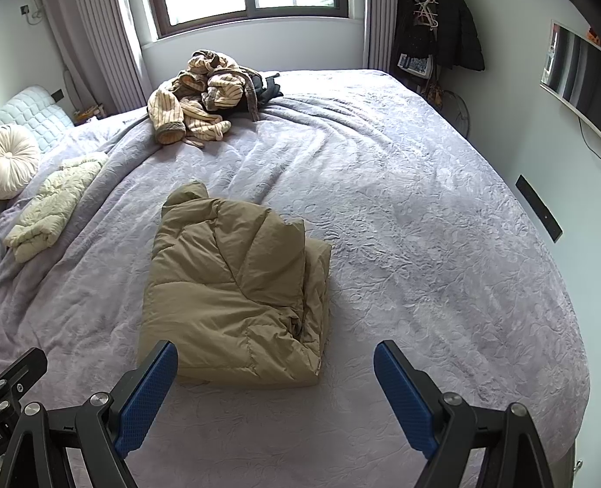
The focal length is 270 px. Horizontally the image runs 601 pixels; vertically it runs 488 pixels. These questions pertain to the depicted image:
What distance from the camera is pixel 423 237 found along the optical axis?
52.9 cm

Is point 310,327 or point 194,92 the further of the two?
point 194,92

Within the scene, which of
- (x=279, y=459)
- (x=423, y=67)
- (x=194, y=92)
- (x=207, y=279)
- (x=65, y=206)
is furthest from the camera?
(x=423, y=67)

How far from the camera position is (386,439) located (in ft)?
0.966

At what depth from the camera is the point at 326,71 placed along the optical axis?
4.053 ft

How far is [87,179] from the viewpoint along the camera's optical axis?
0.598 m

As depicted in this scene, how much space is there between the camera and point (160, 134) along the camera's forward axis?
0.792 m

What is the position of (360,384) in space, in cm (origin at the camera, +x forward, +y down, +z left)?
(35.1, 20.6, -9.6)

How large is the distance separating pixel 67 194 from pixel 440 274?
95.3cm

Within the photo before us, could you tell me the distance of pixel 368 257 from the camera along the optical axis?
511 millimetres

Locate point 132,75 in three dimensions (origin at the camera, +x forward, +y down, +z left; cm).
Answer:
(129.0, -121.5, 108.7)

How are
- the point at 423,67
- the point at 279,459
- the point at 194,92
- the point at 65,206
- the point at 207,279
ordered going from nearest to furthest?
the point at 279,459 → the point at 207,279 → the point at 65,206 → the point at 194,92 → the point at 423,67

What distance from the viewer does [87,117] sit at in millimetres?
1329

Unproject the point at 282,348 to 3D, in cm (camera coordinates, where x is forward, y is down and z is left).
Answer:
(31.8, 13.2, 2.1)

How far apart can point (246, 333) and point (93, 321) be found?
0.337m

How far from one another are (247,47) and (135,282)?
1.782 meters

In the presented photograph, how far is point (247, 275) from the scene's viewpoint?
37.3 centimetres

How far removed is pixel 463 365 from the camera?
365mm

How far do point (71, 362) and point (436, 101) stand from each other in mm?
2177

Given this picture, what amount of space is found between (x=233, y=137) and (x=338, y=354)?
2.303 ft

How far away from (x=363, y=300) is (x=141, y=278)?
1.396 feet

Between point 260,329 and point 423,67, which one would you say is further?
point 423,67
